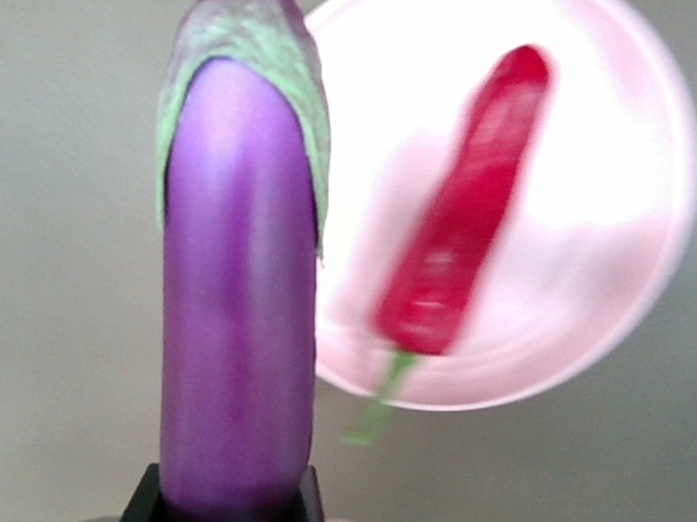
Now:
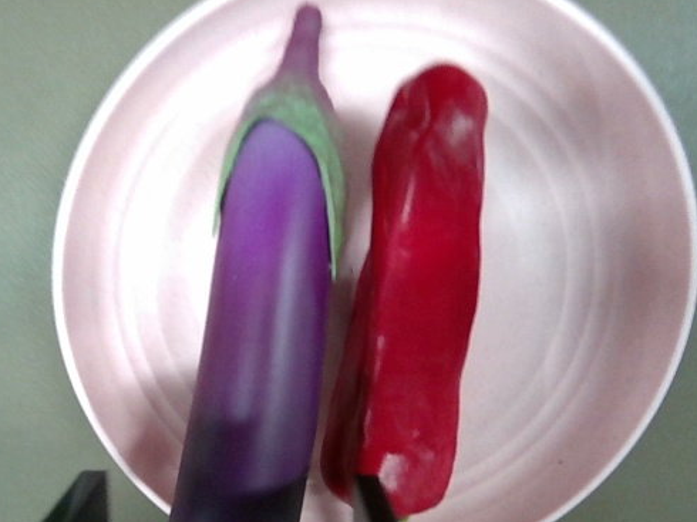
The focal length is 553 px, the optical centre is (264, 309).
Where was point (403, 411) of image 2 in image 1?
[435, 274]
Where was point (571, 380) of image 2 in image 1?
[552, 319]
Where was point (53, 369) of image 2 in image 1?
hidden
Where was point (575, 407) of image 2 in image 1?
[547, 338]
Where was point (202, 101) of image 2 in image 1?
[384, 27]
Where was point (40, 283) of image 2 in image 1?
hidden
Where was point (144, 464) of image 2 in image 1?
hidden
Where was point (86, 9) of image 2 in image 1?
out of view
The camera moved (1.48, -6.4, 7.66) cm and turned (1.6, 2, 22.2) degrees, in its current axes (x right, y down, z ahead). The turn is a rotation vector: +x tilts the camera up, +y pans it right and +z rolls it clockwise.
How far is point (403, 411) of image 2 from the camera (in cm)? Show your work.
In image 1: (435, 274)
Lens distortion: small
Corrected for the turn = (435, 274) rotated by (-1.6, -2, -22.2) degrees = (392, 232)
Disparity in y = 232 - 411 = -179 px
Pixels from centre = 232 - 309 = -77 px
Depth = (focal length * move down - pixels from centre * move ahead) / disparity = (553 * (-6.4) - (-77) * 7.66) / (-179) = (-3539.2 - (-589.82)) / (-179) = -2949.38 / (-179) = 16.5 cm
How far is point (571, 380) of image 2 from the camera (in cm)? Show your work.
In image 1: (552, 319)
Lens distortion: small
Corrected for the turn = (552, 319) rotated by (-1.6, -2, -22.2) degrees = (514, 230)
Disparity in y = 230 - 380 = -150 px
Pixels from centre = 230 - 309 = -79 px
Depth = (focal length * move down - pixels from centre * move ahead) / disparity = (553 * (-6.4) - (-79) * 7.66) / (-150) = (-3539.2 - (-605.14)) / (-150) = -2934.06 / (-150) = 19.6 cm
